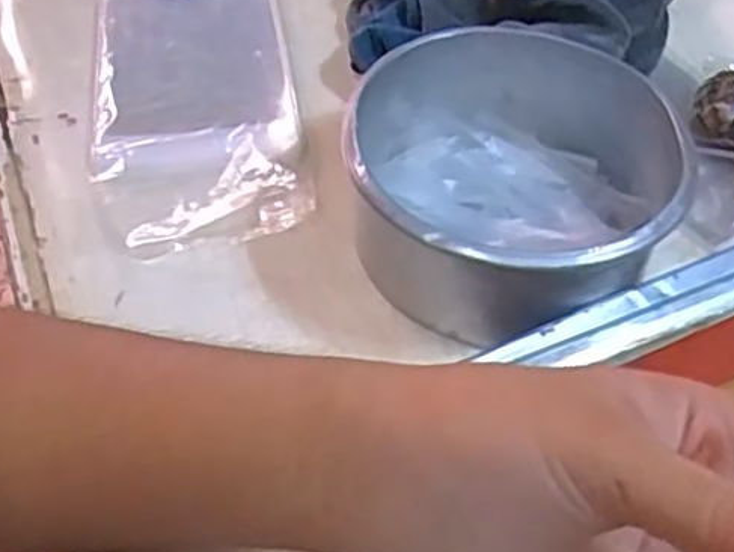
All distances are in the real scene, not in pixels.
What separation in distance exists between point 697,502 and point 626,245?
0.591 ft

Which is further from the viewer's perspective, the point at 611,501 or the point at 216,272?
the point at 216,272

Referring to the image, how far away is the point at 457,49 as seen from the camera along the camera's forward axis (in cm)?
49.6

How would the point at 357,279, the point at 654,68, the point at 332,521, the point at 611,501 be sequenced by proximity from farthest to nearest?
the point at 654,68
the point at 357,279
the point at 332,521
the point at 611,501

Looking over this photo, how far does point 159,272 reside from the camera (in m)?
0.472

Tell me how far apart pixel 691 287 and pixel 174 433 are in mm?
248

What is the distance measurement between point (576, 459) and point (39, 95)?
425 mm

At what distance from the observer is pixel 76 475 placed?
324 mm

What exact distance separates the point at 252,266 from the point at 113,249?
0.071m

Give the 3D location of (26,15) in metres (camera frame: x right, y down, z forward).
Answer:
(-0.232, -0.176, 0.614)

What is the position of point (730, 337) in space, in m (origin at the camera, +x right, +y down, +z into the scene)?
(0.157, 0.025, 0.418)

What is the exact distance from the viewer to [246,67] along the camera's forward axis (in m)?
0.570

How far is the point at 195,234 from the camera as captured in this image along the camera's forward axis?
482 mm

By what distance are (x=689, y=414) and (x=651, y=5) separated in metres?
0.400

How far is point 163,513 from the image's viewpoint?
0.321 meters

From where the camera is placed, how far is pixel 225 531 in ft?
1.035

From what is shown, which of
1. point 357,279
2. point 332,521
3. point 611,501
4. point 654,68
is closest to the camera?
point 611,501

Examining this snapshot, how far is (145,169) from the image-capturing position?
1.672ft

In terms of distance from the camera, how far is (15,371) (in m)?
0.333

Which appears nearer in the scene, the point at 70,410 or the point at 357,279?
the point at 70,410

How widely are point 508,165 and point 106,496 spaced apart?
28.0 cm

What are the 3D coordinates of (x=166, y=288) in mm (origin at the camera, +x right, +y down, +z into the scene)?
(-99, 5, 465)
